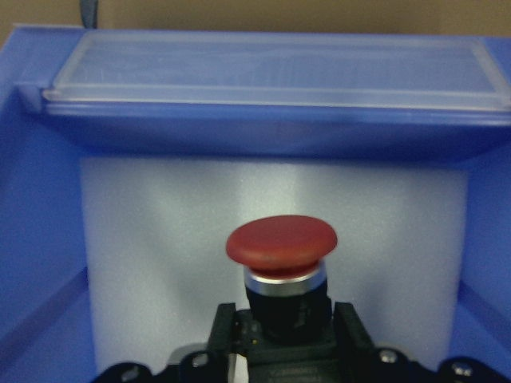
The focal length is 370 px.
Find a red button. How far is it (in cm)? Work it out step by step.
Pixel: (281, 245)
Opposite edges: (226, 246), (335, 246)
Apparent size = 335 - 226 = 109 px
Actual size: about 4.0 cm
Distance from the camera = focal length * actual size / apparent size = 370 * 4.0 / 109 = 13.6 cm
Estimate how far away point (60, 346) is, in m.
0.16
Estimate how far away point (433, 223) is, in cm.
16.8
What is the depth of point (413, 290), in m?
0.17
